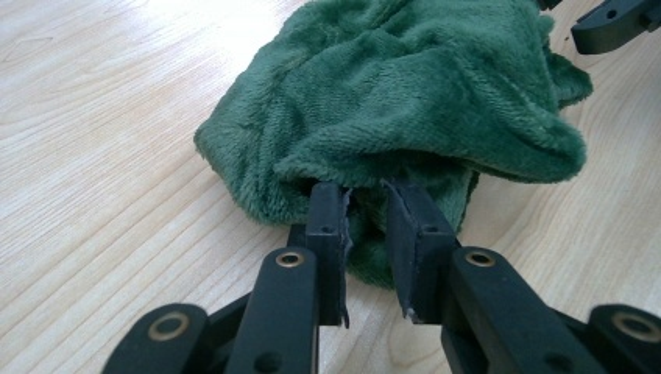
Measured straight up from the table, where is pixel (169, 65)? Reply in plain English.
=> Its height is 0.0 centimetres.
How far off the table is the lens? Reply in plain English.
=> The camera is at 13.9 centimetres.
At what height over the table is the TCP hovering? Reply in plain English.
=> The tips are 3.7 centimetres up.
